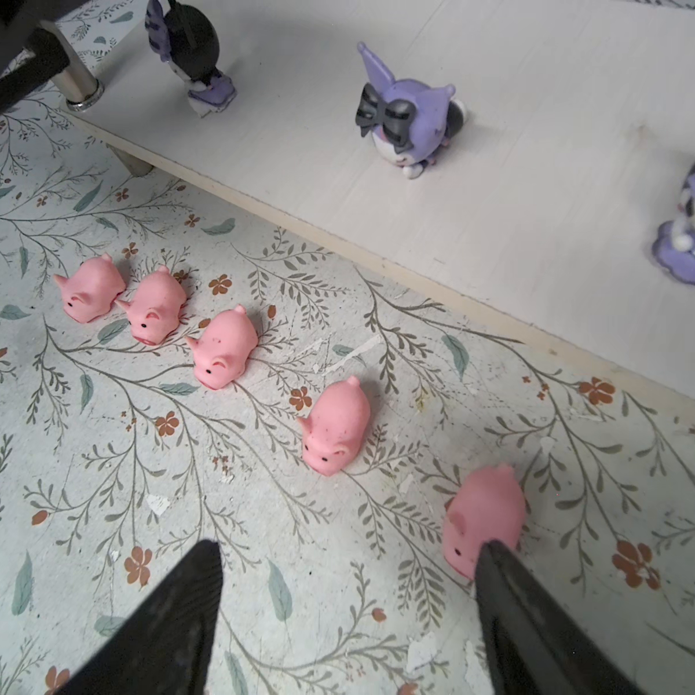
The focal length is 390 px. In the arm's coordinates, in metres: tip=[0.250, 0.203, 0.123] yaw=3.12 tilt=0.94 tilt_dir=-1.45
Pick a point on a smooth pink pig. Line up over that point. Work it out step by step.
Smooth pink pig: at (155, 305)
Spot straight below the gripper: (388, 553)
Gap right in the image ≈ -0.143 m
Gap up in the image ≈ 0.137 m
Image right, in the arm's axes = (cos(yaw), sin(yaw)) = (cos(3.12), sin(3.12)) = (-1.000, 0.022)
Image up, in the arm's axes = (-sin(yaw), cos(yaw)) = (-0.022, -1.000)
Move = gap right × image right + gap up × image up = -0.143 × (-1.000, 0.022) + 0.137 × (-0.022, -1.000) = (0.140, -0.140) m
New position = tip + move = (0.250, 0.203) + (0.140, -0.140) = (0.390, 0.063) m
Length of the move = √(0.140² + (-0.140)²) = 0.198 m
Lined up before moving (within 0.02 m)? 0.198 ≥ 0.02, so no
